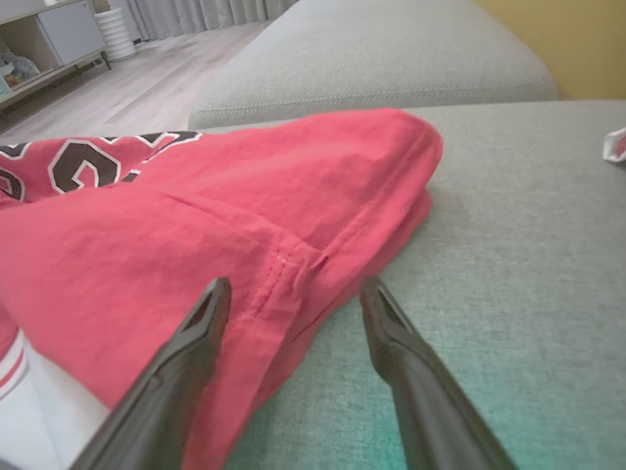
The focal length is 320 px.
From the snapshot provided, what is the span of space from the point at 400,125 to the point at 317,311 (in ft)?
0.30

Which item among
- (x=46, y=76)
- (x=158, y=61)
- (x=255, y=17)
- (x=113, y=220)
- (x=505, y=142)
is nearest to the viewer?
(x=113, y=220)

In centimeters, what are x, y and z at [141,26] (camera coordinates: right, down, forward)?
(-174.8, -213.4, 327.3)

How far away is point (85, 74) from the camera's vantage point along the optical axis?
101.28 inches

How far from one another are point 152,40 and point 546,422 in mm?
4196

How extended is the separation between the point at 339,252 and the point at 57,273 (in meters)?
0.10

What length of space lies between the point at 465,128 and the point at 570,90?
366 millimetres

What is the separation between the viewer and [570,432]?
0.308ft

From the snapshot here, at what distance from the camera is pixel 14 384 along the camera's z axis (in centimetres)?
11.7

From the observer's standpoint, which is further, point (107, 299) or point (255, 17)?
point (255, 17)

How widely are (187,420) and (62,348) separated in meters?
0.04

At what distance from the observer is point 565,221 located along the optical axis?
15.9 cm

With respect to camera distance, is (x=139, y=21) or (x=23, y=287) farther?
(x=139, y=21)

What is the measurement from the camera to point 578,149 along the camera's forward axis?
21.0 cm

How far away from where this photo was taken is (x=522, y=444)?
9.3cm

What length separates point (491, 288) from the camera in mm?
133

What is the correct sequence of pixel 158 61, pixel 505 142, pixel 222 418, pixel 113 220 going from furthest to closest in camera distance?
pixel 158 61 > pixel 505 142 > pixel 113 220 > pixel 222 418

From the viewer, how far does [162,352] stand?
7.3 cm

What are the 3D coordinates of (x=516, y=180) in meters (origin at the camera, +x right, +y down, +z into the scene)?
(0.113, -0.030, 0.187)

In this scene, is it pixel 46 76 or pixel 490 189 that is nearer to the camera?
pixel 490 189

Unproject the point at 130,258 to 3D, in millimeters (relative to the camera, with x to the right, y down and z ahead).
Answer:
(-61, 8, 103)

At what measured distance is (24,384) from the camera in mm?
118
